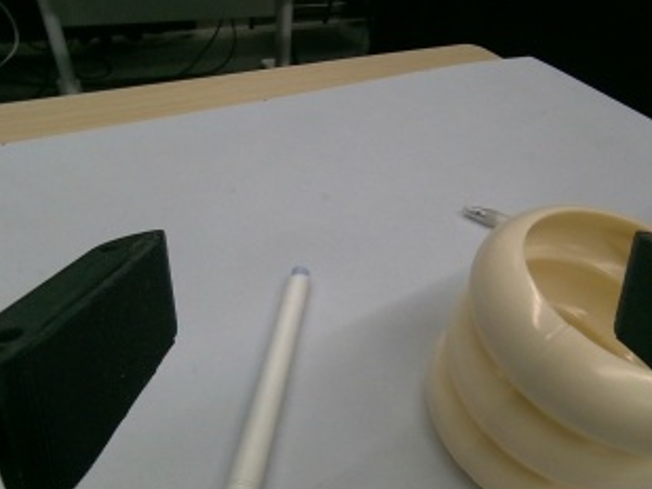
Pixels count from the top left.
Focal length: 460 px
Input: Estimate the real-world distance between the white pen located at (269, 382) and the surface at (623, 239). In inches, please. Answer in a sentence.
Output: A string stretched from the white pen located at (269, 382) to the surface at (623, 239) would measure 6.6 in.
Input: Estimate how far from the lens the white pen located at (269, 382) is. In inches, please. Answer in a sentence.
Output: The distance from the camera to the white pen located at (269, 382) comes out to 8.4 in.
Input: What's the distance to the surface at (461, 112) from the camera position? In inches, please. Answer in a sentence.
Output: The estimated depth of the surface at (461, 112) from the camera is 17.5 in.
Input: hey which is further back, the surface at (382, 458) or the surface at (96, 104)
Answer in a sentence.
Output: Of the two, the surface at (382, 458) and the surface at (96, 104), the farther is the surface at (96, 104).
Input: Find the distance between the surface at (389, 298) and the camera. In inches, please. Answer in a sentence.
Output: Looking through the camera, the surface at (389, 298) is about 10.4 in away.
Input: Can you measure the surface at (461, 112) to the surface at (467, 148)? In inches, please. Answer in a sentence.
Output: The segment joining the surface at (461, 112) and the surface at (467, 148) has a length of 2.7 in.
